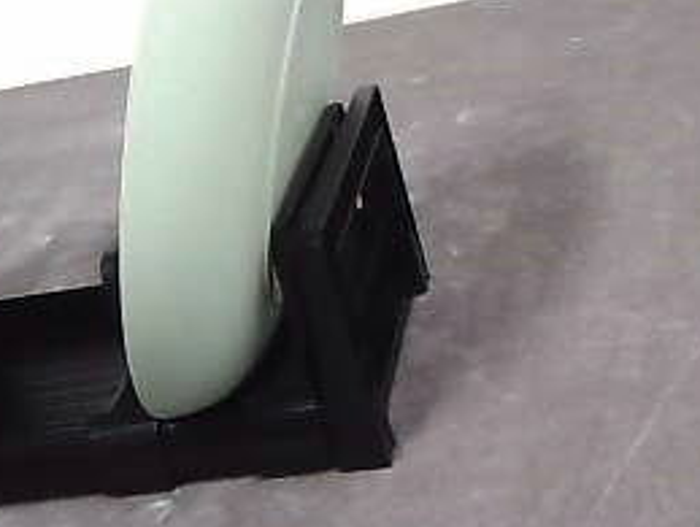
Estimate how far from the lens the spot at 514,128 is.
1) 38.8 centimeters
2) 57.8 centimeters
=> 2
Between the spot at 390,285 and the spot at 631,493, which is further from where the shot was taken?
1) the spot at 631,493
2) the spot at 390,285
=> 2
What's the camera-distance offset of the spot at 585,279 beyond the spot at 209,331?
1) 10.5 centimeters
2) 5.2 centimeters
=> 1
